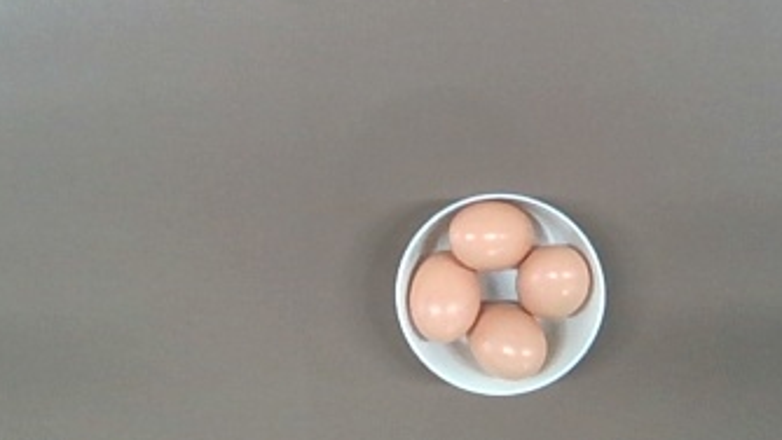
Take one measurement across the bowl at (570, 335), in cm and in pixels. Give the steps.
True size ≈ 12.1 cm
Edges: (396, 294), (605, 294)
Size in pixels = 605 − 396 = 209 px
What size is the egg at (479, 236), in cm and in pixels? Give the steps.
True size ≈ 4.8 cm
Edges: (450, 236), (532, 236)
Size in pixels = 532 − 450 = 82 px
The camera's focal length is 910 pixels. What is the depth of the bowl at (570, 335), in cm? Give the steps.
Distance = focal length × true size / size in pixels = 910 × 12.1 / 209 = 52.7 cm
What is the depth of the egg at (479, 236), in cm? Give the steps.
Distance = focal length × true size / size in pixels = 910 × 4.8 / 82 = 53.3 cm
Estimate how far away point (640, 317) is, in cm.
56.2
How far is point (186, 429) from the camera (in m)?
0.592
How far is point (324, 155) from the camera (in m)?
0.562
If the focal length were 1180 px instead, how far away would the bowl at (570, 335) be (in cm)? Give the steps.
Distance = focal length × true size / size in pixels = 1180 × 12.1 / 209 = 68.3 cm
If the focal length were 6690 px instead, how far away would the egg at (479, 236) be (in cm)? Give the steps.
Distance = focal length × true size / size in pixels = 6690 × 4.8 / 82 = 391.6 cm
